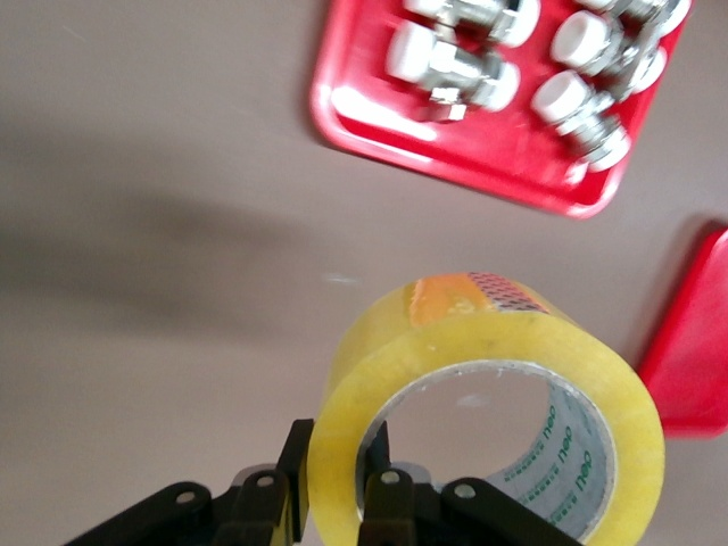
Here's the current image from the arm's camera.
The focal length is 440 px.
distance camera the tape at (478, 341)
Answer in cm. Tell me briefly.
The tape at (478, 341) is at a depth of 12.1 cm.
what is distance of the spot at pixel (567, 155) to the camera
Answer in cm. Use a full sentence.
The spot at pixel (567, 155) is at a depth of 46.2 cm.
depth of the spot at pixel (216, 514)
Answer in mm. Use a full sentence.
The camera is separated from the spot at pixel (216, 514) by 112 mm.
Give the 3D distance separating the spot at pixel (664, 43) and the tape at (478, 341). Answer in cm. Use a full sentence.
The vector from the spot at pixel (664, 43) to the tape at (478, 341) has a length of 47.0 cm.
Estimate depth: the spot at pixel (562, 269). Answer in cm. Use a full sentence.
The spot at pixel (562, 269) has a depth from the camera of 51.6 cm.
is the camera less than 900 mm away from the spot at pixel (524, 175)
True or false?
True
